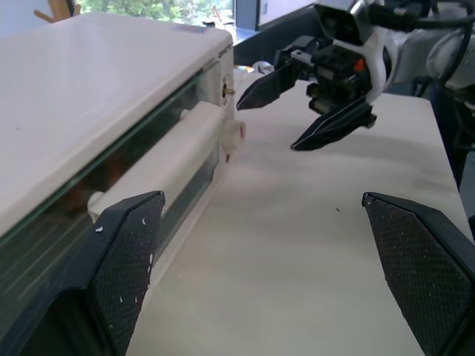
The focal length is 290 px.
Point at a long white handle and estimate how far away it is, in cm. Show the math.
Position in the image: (167, 167)
Opposite edges: (147, 152), (181, 190)
Span in the image = √((181 - 147)² + (190 - 152)²) = 51 px
Real span ≈ 3.4 cm
Distance from the camera = focal length · real span / span in the image = 290 · 3.4 / 51 = 19.3 cm
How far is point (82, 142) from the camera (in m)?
0.15
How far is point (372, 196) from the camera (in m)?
0.10
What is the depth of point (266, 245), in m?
0.32
